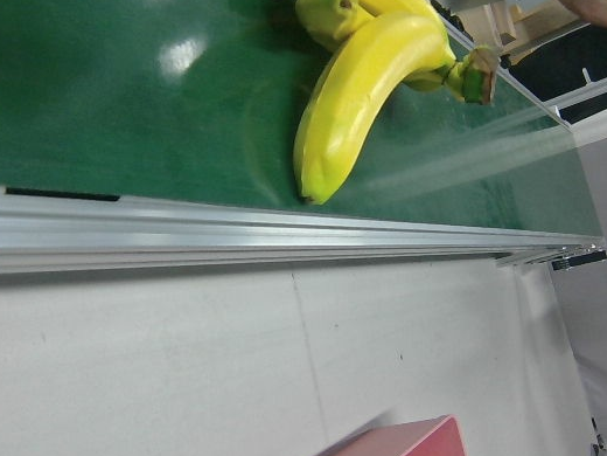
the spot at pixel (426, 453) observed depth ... 638 mm
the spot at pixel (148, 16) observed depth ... 260 mm
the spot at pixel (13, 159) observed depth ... 188 mm
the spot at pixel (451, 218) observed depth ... 523 mm
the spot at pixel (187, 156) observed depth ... 256 mm
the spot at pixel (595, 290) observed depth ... 1491 mm
